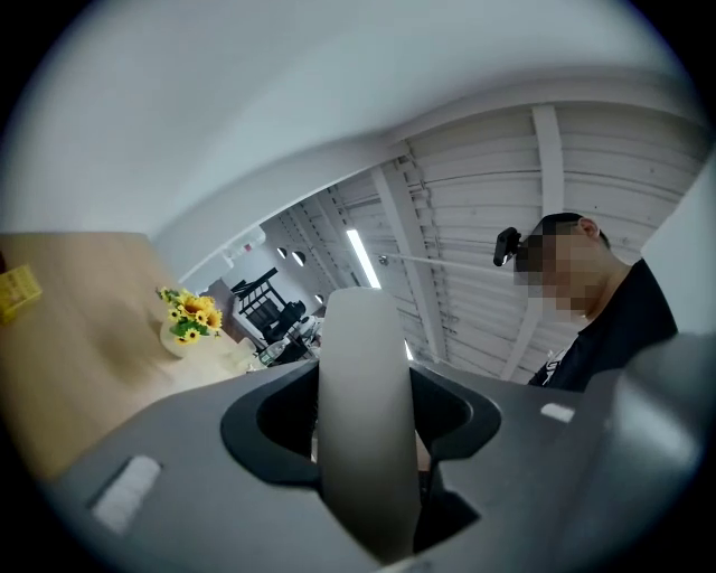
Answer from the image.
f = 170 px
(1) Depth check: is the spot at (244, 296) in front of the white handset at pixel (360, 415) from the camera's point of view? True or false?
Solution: false
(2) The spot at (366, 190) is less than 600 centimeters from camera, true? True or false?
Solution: true
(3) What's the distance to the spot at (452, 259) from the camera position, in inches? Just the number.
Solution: 85.7
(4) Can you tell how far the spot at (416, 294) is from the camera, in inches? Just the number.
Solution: 107.6
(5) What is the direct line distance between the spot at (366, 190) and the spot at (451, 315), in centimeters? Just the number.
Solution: 263.2
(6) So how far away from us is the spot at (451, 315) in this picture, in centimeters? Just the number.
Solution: 285.3
